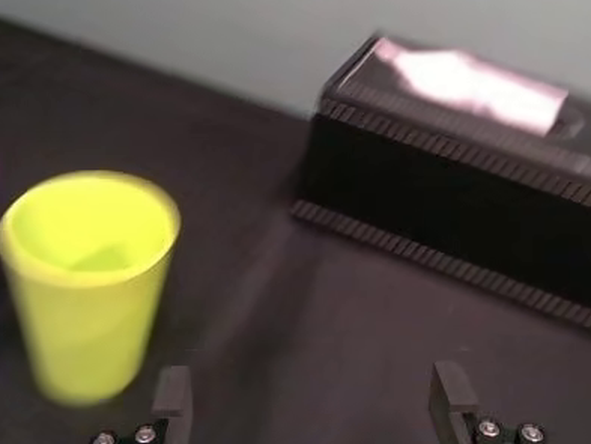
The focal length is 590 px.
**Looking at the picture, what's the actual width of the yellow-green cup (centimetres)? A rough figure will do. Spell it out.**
Six centimetres

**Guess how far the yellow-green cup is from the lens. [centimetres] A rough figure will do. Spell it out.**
Twenty-six centimetres

